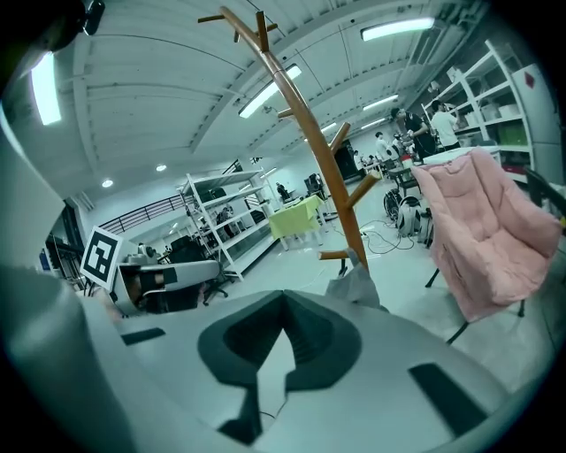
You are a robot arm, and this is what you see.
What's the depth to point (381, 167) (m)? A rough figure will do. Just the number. 3.84
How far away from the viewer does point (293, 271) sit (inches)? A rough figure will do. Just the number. 68
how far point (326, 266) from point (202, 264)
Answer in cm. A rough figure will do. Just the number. 152
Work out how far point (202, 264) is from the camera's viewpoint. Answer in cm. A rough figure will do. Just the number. 15
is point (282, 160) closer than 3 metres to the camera nope
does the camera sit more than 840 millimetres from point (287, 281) yep
